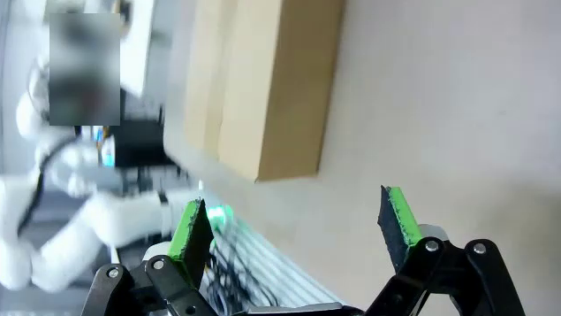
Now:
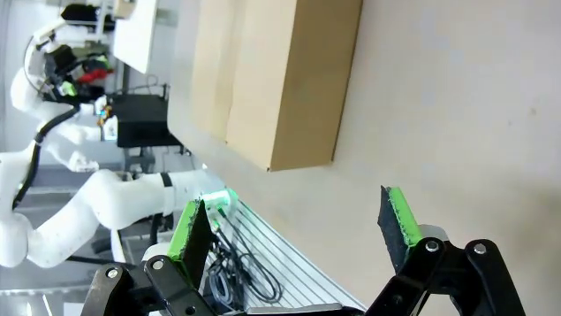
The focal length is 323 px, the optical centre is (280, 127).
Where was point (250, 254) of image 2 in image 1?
[247, 272]
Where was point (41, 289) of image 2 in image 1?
[43, 313]
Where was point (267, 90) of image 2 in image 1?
[254, 104]
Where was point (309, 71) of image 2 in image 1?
[294, 85]
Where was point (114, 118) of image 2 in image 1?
[111, 137]
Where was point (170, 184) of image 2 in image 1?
[166, 202]
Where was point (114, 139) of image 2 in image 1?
[111, 163]
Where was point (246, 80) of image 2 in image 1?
[234, 96]
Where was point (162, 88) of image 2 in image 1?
[157, 113]
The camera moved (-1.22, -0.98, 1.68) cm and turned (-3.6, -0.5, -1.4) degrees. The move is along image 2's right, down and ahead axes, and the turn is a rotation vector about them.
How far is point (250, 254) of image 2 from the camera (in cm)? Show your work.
Same point in image 1: (247, 272)
Lens distortion: too large to triangulate
Depth by eye ≈ 84.0 cm
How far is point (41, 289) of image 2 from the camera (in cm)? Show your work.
Same point in image 1: (43, 313)
Lens distortion: too large to triangulate
Depth by eye ≈ 241.6 cm
